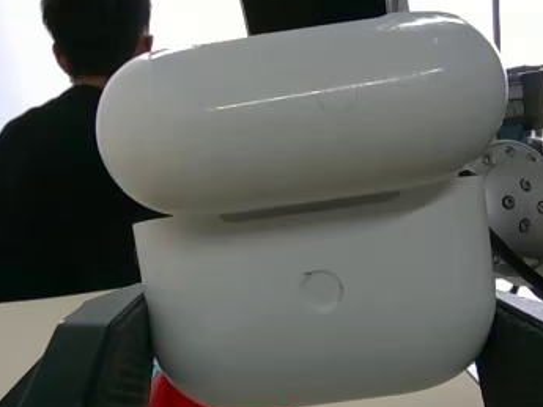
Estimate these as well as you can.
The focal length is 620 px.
Prompt: What depth would a depth sensor at the camera report for point (137, 308)?
Response: 3.5 in.

Prompt: What depth would a depth sensor at the camera report for point (439, 57)?
Response: 3.1 in.

Prompt: What depth would a depth sensor at the camera report for point (343, 106)?
Response: 3.0 in.

